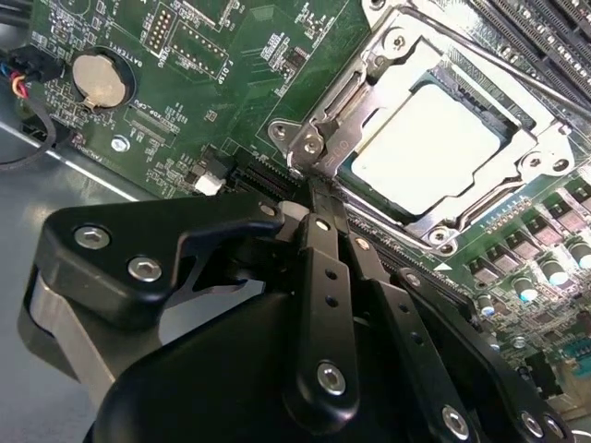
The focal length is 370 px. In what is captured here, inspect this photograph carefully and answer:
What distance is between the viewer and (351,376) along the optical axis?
0.07 meters

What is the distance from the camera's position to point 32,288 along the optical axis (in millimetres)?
73

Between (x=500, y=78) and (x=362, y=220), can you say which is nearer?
(x=500, y=78)

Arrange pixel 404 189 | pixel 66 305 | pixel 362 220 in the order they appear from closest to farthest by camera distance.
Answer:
pixel 66 305
pixel 404 189
pixel 362 220

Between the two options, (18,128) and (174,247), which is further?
(18,128)

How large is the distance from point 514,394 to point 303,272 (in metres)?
0.06

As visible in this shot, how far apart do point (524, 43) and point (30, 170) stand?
0.608 ft

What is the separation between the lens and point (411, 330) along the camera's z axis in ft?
0.28

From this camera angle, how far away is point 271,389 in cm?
6.4

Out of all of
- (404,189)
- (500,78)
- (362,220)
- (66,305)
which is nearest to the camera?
(66,305)

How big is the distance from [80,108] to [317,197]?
0.10 m

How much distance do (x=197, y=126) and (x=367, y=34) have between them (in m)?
0.07

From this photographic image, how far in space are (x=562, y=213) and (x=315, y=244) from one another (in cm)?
11.0

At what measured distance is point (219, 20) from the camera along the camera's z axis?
124 mm

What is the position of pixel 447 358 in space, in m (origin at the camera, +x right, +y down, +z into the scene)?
(0.042, 0.038, 0.098)

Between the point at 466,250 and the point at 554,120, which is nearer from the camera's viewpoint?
the point at 554,120

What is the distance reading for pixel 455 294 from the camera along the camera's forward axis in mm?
182

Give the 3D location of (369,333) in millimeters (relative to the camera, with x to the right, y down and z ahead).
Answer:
(19, 28, 89)

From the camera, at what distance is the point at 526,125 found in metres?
0.13

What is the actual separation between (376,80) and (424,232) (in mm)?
69

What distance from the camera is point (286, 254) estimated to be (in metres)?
0.11

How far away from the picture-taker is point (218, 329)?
7.1 cm

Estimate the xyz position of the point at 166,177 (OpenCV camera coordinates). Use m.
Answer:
(-0.057, -0.019, 0.164)
